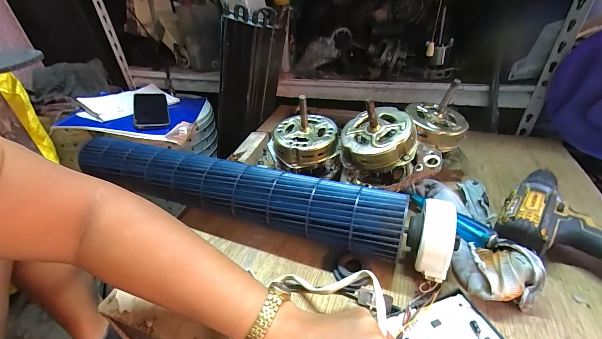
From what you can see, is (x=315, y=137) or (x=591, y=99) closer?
(x=315, y=137)

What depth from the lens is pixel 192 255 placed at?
0.843ft

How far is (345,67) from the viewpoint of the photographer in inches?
29.94

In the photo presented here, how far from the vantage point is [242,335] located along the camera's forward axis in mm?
237

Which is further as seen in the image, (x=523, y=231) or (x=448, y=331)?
(x=523, y=231)

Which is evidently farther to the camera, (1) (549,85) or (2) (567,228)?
(1) (549,85)

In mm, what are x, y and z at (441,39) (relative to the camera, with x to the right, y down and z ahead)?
(362, -336, 705)

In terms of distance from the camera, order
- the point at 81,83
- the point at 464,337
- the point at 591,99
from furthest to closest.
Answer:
the point at 81,83 → the point at 591,99 → the point at 464,337

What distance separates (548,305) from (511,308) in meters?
0.04

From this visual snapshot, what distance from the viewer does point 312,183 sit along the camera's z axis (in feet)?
1.23

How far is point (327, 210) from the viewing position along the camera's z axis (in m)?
0.34

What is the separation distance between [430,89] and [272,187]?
48.7cm

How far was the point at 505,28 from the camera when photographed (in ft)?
1.90

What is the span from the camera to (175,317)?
33.0 cm

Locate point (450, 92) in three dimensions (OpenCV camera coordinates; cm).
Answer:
(25.3, -13.0, 46.2)

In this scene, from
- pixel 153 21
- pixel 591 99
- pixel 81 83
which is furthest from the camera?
pixel 153 21

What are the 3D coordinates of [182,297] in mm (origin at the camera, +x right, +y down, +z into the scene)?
(-106, 114, 243)

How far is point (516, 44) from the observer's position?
57.1cm

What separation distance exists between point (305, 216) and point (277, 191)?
0.05m

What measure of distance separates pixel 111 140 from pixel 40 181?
0.36 meters

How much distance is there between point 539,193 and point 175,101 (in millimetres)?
836

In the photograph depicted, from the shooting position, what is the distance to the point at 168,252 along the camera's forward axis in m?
0.25

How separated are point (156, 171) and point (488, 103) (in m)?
0.71
